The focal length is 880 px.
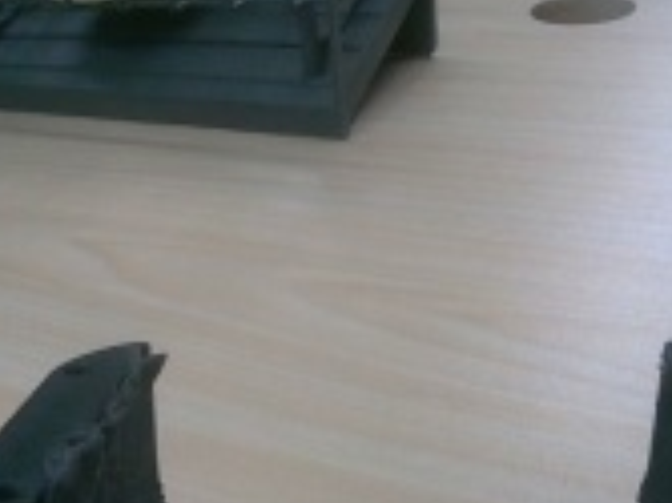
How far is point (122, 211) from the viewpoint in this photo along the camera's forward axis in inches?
12.28

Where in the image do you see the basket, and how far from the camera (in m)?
[279, 66], 0.360 m

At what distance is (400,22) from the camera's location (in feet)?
1.23

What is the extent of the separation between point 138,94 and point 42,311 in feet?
0.47

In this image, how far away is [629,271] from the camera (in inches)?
9.54

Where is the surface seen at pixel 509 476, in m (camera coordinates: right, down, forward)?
(0.037, 0.048, 0.182)

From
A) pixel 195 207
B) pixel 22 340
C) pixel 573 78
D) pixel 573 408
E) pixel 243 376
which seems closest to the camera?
pixel 573 408

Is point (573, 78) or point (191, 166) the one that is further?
point (573, 78)

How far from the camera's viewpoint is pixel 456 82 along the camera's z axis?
377 mm

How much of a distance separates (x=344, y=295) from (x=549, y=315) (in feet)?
0.19

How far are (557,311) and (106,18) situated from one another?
0.931ft

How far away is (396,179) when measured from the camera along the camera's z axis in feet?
1.01

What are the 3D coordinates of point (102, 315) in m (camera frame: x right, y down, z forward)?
(-0.069, 0.019, 0.255)

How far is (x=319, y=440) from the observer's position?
0.651 feet

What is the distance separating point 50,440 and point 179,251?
0.21 m

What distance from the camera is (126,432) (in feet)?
0.28

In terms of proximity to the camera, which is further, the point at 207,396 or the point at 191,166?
the point at 191,166

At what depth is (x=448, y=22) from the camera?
448 millimetres
